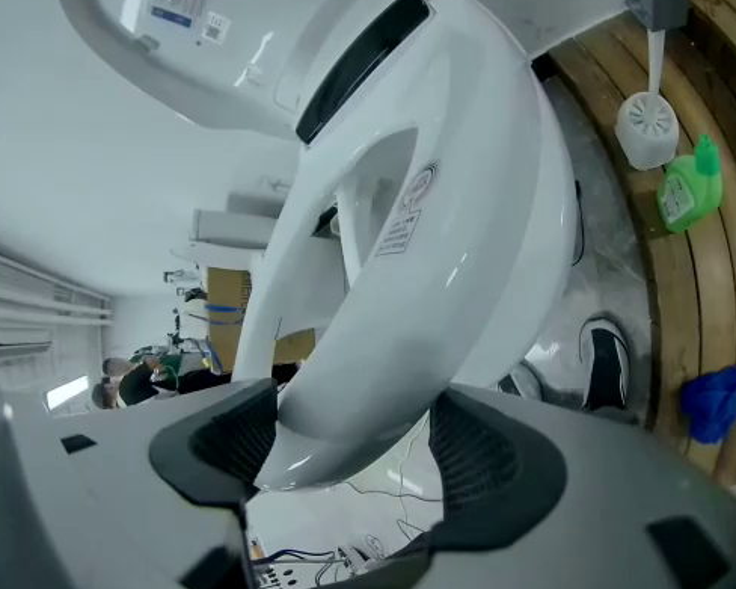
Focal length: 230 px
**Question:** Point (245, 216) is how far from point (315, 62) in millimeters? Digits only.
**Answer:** 772

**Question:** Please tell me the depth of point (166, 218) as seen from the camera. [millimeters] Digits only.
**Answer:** 907

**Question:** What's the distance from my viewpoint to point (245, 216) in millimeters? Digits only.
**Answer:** 877

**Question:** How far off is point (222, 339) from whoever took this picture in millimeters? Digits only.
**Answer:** 1142

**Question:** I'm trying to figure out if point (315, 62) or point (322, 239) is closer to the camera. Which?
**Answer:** point (315, 62)

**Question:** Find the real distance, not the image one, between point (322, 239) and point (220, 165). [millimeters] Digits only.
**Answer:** 601

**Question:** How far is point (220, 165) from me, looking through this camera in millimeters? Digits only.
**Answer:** 640

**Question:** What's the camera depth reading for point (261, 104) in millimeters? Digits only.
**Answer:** 325

